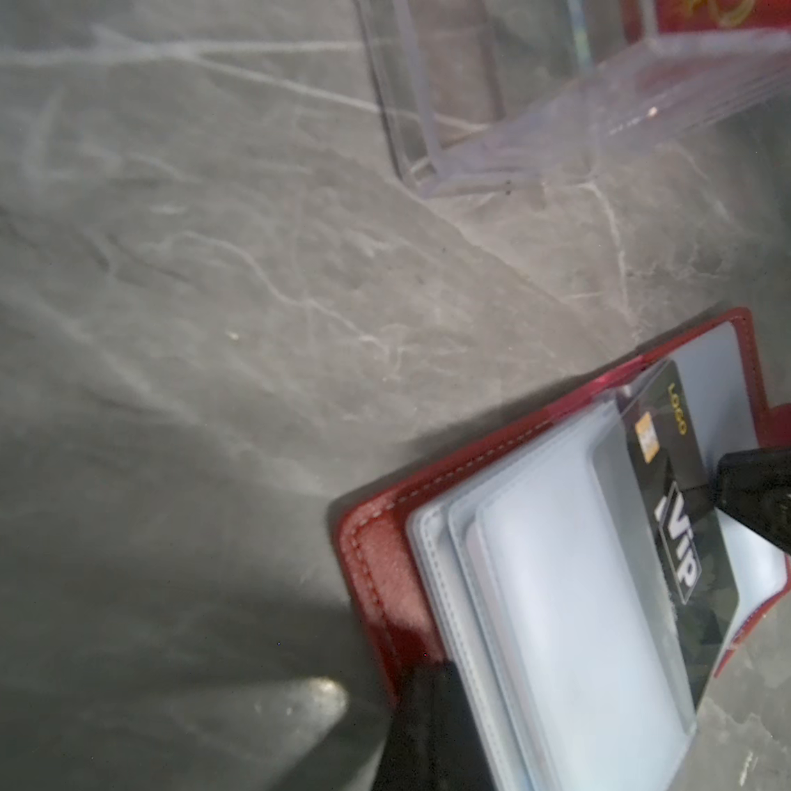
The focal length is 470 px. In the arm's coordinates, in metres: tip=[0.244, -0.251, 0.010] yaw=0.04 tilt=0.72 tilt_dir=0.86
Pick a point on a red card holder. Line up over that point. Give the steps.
Red card holder: pixel (372, 544)
Going straight down, the gripper lands at: (422, 680)
Gap right in the picture: about -0.013 m
Gap up in the picture: about 0.029 m
Picture right, in the arm's axes = (cos(yaw), sin(yaw)) = (cos(0.04), sin(0.04)) = (0.999, 0.040)
Picture up, in the arm's axes = (-sin(yaw), cos(yaw)) = (-0.040, 0.999)
Move = gap right * picture right + gap up * picture up = -0.013 * (0.999, 0.040) + 0.029 * (-0.040, 0.999) = (-0.014, 0.028) m
Target = tip + move = (0.244, -0.251) + (-0.014, 0.028) = (0.230, -0.223) m
Length of the move = sqrt((-0.014)^2 + 0.028^2) = 0.031 m
Lined up to begin with (within 0.02 m)? 0.031 >= 0.02, so no
